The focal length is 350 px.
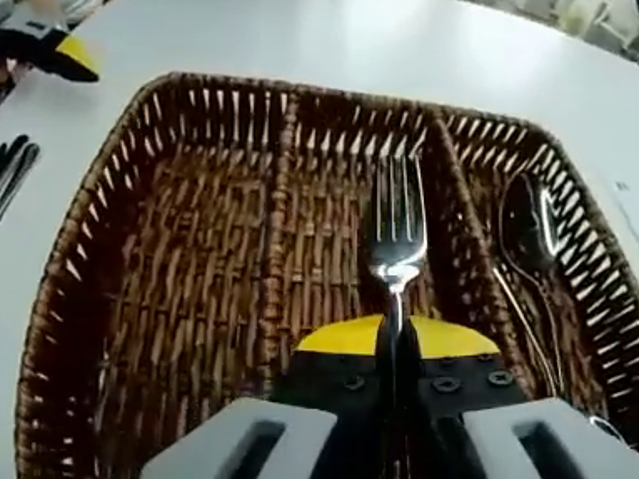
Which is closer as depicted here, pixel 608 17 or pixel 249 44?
pixel 249 44

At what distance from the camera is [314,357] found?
0.093 meters

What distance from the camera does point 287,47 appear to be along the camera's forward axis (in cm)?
30.5

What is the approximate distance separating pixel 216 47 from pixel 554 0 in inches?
139.81

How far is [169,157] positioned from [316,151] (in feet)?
0.301

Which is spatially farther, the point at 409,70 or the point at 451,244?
the point at 409,70

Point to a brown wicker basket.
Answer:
(87, 297)

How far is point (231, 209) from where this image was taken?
0.609 feet

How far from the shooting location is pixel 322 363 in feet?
0.298

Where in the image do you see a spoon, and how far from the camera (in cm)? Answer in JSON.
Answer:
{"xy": [529, 229], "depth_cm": 17.0}

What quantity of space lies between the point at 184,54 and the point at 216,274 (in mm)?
231

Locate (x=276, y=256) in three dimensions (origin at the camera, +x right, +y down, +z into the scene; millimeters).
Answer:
(-16, 6, 127)

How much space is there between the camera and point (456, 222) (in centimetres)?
15.6

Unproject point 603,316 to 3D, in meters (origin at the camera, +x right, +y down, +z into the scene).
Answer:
(0.144, 0.050, 0.140)

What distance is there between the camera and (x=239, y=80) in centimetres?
17.5

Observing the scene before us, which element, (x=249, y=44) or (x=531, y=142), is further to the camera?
(x=249, y=44)

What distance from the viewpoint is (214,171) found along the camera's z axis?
0.198 meters

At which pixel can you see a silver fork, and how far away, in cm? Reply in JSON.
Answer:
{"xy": [396, 232], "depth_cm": 14.6}

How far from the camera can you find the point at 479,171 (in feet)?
0.696

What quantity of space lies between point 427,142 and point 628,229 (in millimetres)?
202
